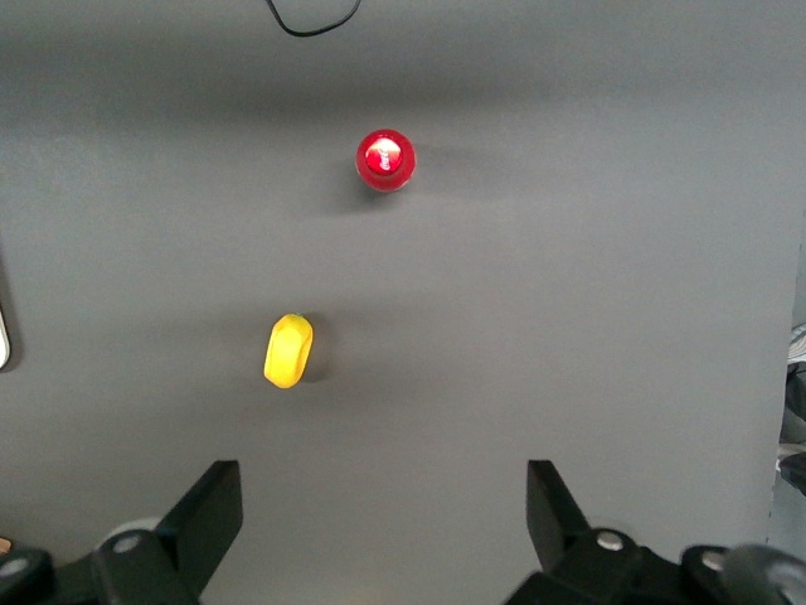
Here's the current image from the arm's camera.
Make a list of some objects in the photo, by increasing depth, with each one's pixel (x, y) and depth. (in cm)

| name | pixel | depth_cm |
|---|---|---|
| red ball | [385, 159] | 34.2 |
| yellow block | [290, 342] | 51.4 |

